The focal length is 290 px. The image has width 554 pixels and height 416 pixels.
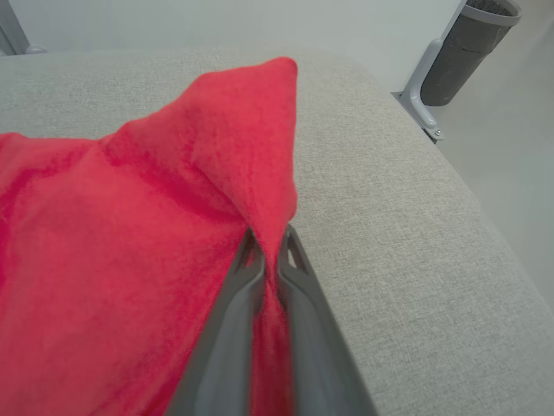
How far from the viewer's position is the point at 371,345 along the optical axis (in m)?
0.172

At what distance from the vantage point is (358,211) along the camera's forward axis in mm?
227

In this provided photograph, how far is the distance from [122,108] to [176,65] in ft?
0.308

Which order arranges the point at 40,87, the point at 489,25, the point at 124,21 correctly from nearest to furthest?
the point at 40,87
the point at 124,21
the point at 489,25

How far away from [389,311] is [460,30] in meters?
0.906

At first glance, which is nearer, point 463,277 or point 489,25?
point 463,277

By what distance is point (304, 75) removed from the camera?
33.7 cm

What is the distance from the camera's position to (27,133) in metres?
0.204

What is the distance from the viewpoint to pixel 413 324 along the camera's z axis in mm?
184

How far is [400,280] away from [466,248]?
0.069 m

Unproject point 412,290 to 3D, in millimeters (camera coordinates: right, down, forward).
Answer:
(92, 56, 197)

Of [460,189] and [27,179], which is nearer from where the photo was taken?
[27,179]

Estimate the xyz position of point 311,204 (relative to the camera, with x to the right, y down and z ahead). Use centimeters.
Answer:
(2.7, -0.2, 22.2)

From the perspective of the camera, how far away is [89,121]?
0.735 ft

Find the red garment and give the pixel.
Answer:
(120,231)

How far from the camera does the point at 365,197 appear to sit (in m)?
0.238

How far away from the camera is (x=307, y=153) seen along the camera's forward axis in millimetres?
254

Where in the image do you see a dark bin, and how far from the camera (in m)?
(472, 52), 0.851 m
